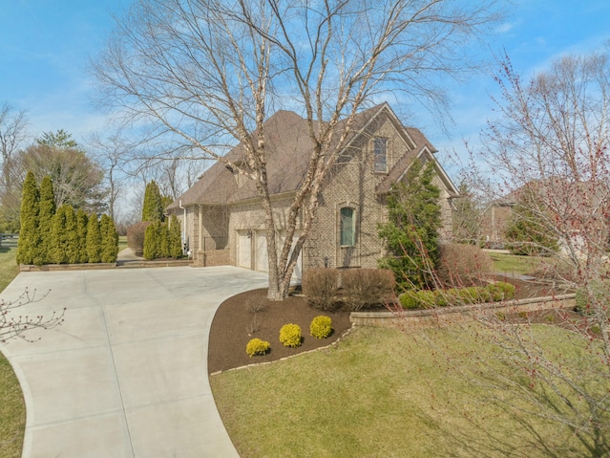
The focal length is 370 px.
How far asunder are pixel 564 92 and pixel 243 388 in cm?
752

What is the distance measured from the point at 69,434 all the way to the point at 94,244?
1596 cm

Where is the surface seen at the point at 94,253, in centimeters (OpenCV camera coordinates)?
(-1110, 130, 1958)

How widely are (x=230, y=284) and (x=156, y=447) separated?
8948mm

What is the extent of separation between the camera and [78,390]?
6.78 meters

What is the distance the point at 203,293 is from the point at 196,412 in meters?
6.40

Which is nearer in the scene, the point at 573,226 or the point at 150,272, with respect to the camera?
the point at 573,226

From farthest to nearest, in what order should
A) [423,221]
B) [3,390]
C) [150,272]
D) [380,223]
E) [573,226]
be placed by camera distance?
[150,272] → [380,223] → [423,221] → [3,390] → [573,226]

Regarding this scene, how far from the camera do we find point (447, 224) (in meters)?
16.9

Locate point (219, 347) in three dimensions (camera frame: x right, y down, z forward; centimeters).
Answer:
(-199, 274, 860)

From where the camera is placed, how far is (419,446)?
18.6 ft

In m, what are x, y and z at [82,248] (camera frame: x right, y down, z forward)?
(-11.59, 0.99, 19.39)

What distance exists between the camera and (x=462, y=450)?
5.53 m

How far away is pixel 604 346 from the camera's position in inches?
132

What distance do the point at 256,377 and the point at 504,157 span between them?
6.10 m

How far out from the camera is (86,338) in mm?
8687

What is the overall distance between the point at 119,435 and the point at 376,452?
13.0 ft

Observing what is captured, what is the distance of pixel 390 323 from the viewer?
31.7ft

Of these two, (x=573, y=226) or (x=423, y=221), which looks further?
(x=423, y=221)

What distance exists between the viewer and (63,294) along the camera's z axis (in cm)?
1240

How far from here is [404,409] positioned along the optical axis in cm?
655

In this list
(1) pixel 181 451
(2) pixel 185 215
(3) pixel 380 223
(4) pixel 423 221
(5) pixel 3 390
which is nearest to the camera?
(1) pixel 181 451

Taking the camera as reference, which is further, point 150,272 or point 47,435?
point 150,272
